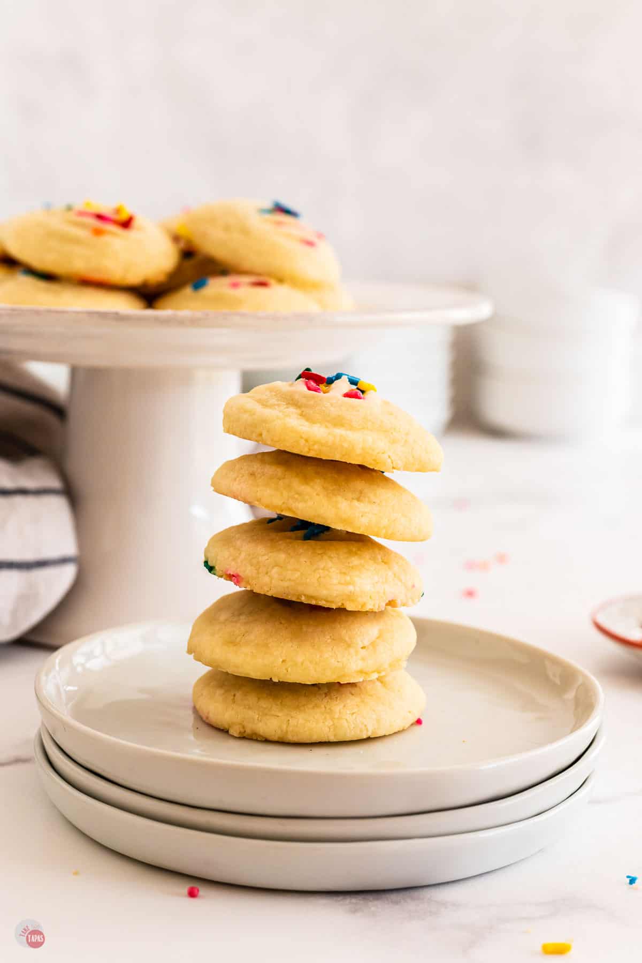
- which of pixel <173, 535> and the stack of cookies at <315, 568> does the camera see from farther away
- Pixel <173, 535> is the more distant one.
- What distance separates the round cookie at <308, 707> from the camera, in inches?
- I'd say 19.4 in.
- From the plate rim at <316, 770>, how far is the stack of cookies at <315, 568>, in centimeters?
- About 6.6 cm apart.
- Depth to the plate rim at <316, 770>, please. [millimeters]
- I'd say 442 mm.
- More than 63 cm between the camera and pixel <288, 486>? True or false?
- False.
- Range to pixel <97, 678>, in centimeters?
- Looks like 53.9 cm.
